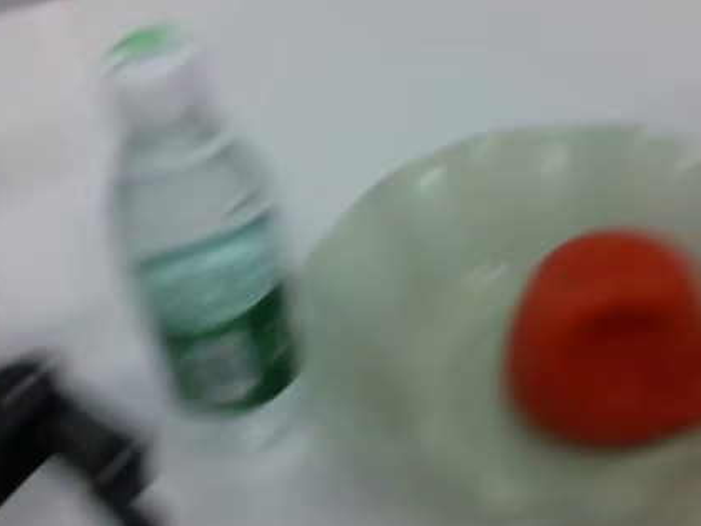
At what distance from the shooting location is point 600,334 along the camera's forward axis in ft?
1.26

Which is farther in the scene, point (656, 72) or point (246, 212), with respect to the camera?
point (656, 72)

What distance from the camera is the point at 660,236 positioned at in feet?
1.46

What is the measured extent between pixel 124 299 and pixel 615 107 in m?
0.29

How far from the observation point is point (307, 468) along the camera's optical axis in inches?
16.71

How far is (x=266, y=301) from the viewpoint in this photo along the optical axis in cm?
38.8

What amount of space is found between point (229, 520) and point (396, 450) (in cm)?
7.3

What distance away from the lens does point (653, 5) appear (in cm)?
63.4

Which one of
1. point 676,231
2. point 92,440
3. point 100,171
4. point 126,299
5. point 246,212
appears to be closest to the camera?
point 92,440

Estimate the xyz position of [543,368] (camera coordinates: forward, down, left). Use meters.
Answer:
(0.383, 0.040, -0.074)

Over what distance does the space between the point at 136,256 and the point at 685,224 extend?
9.29 inches

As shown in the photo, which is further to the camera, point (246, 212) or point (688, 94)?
point (688, 94)

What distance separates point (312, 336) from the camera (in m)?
0.41

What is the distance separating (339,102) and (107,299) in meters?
0.19

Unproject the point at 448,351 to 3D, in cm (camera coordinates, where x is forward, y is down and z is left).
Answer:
(45.3, 4.0, -4.4)

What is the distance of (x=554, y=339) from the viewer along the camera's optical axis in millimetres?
383

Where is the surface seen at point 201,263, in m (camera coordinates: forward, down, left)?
(0.361, 0.000, 0.053)

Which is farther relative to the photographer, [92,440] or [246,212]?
[246,212]

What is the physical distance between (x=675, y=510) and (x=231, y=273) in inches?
7.40

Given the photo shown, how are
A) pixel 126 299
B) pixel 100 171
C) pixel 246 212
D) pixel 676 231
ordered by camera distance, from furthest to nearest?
pixel 100 171
pixel 126 299
pixel 676 231
pixel 246 212

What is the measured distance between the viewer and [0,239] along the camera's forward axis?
1.829 ft

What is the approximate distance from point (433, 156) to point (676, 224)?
114mm

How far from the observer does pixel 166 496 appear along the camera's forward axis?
0.42 m
